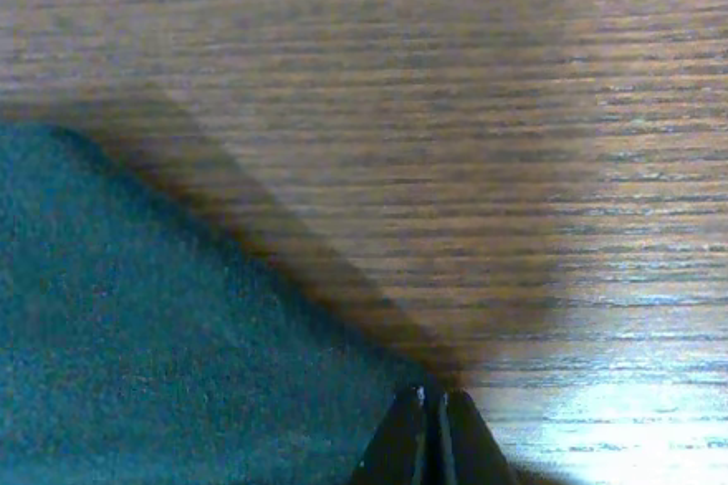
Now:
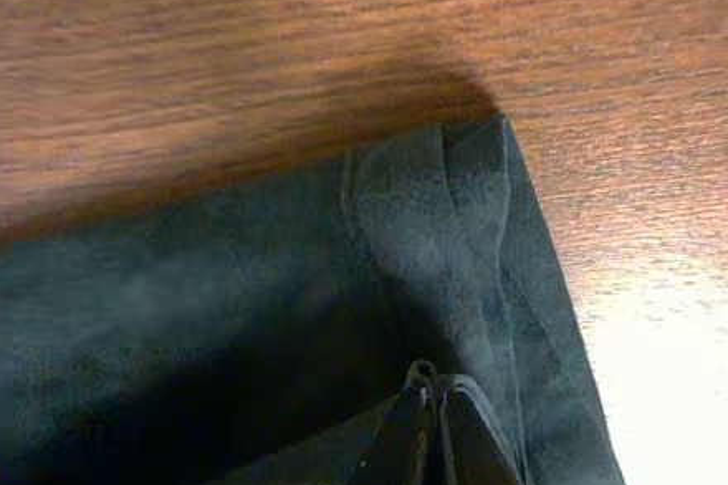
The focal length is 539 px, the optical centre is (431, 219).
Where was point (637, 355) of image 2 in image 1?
out of view
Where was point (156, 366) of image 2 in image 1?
out of view
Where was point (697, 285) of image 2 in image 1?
out of view
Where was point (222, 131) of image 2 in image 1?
out of view
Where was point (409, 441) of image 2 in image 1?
on the gripper
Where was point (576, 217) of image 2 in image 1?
out of view
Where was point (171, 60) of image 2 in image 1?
out of view
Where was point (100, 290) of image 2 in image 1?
out of view
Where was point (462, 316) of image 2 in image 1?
out of view
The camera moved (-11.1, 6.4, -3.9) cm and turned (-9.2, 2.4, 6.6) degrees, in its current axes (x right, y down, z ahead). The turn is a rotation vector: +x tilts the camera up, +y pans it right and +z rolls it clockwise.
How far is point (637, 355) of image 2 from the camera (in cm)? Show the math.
In image 1: out of view, so can't triangulate
Depth ≈ 16.4 cm
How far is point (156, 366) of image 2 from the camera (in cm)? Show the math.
In image 1: out of view, so can't triangulate
Depth ≈ 16.2 cm
